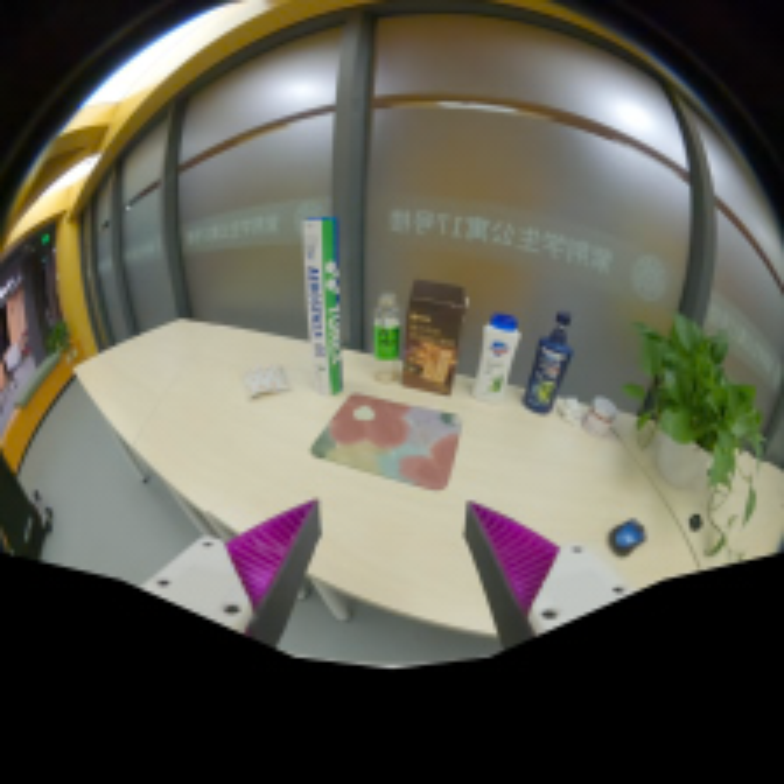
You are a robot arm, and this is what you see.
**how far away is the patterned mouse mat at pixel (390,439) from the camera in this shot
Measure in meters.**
About 0.58 m.

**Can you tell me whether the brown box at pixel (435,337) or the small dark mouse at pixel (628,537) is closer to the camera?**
the small dark mouse

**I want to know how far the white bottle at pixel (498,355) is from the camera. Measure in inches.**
Around 24 in.

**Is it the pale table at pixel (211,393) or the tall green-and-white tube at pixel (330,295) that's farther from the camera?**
The pale table.

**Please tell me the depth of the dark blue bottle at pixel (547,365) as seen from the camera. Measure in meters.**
0.60 m or so.

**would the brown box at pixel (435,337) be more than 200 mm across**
no

